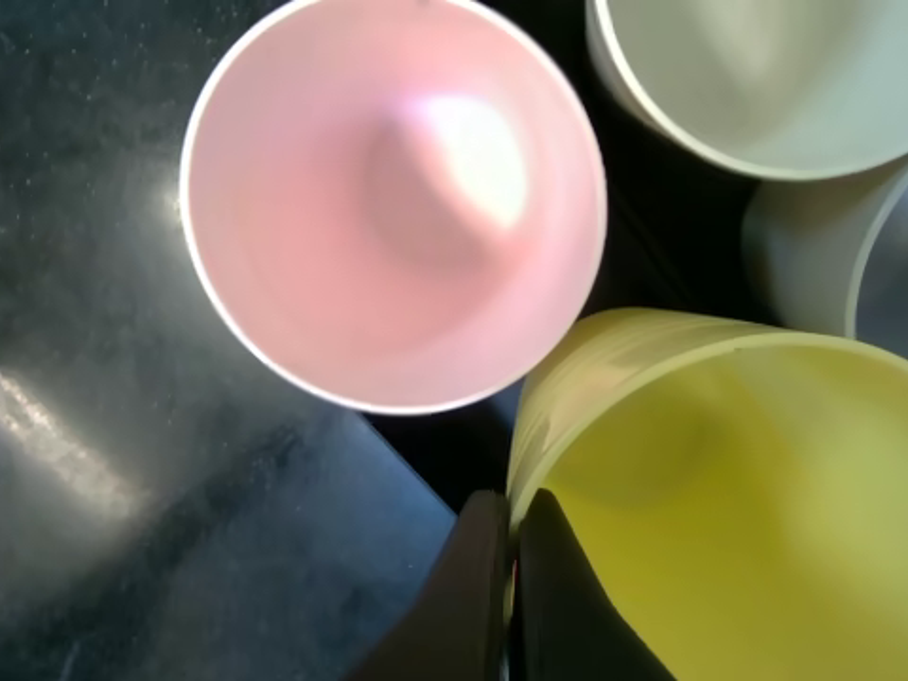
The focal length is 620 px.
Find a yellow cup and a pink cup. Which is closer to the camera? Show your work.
Yellow cup: pixel (776, 511), depth: about 14.1 cm
Pink cup: pixel (392, 199), depth: about 17.5 cm
Depths: 14.1 < 17.5
Closer to the camera: yellow cup
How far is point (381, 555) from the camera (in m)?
0.223
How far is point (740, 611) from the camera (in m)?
0.132
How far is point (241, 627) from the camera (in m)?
0.231
